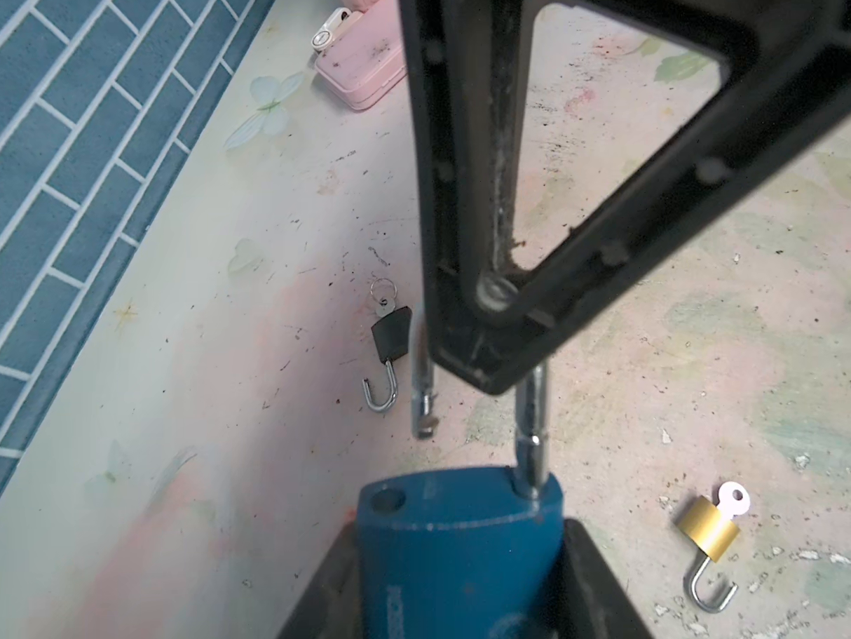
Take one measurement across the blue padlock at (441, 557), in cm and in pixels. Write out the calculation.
True size ~ 3.5 cm
Opposite edges: (359, 557), (558, 557)
Size in pixels = 558 - 359 = 199 px
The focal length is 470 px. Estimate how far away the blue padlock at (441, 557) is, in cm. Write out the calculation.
Distance = focal length * true size / size in pixels = 470 * 3.5 / 199 = 8.3 cm
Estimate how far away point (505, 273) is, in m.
0.084
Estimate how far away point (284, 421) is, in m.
0.350
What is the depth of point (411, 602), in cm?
8.0
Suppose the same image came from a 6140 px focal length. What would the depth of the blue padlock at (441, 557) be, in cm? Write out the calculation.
Distance = focal length * true size / size in pixels = 6140 * 3.5 / 199 = 108.0 cm
